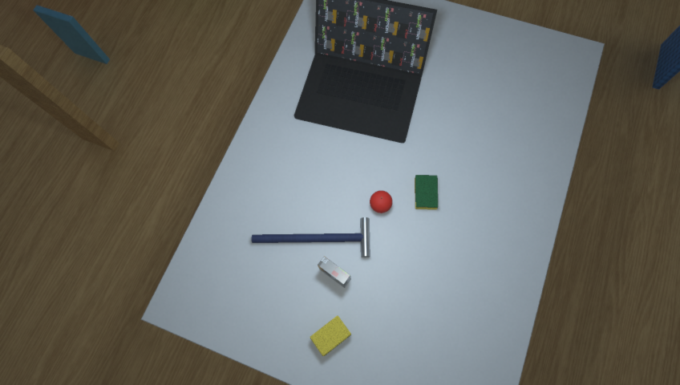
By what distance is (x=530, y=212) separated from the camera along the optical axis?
130.7 cm

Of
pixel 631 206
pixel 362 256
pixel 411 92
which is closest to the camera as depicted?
pixel 362 256

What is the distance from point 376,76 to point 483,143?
0.397 metres

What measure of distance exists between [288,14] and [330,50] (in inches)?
46.22

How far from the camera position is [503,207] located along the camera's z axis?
131.5 cm

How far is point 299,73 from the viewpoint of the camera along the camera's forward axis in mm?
1495

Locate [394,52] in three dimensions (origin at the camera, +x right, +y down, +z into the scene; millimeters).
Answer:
(170, -434, 1419)

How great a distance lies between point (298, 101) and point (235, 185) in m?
0.332

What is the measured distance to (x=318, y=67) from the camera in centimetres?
148.4

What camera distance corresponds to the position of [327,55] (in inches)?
58.72

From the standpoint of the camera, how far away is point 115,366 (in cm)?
193.9

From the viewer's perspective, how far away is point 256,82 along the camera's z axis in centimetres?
236.8

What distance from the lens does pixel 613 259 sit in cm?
198.8

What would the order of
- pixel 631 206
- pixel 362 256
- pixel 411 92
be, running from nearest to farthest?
pixel 362 256 → pixel 411 92 → pixel 631 206

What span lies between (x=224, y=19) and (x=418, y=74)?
149.3 centimetres

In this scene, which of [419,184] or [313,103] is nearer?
[419,184]

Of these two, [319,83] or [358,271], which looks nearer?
[358,271]

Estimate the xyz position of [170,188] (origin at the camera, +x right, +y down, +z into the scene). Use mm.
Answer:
(-813, -17, 2195)

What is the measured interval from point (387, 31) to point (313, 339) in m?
0.911

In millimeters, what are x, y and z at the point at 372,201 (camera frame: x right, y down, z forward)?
(91, 26, 1287)

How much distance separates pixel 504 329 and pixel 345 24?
98.6 cm

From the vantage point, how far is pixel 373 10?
1341 millimetres

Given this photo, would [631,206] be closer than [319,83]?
No
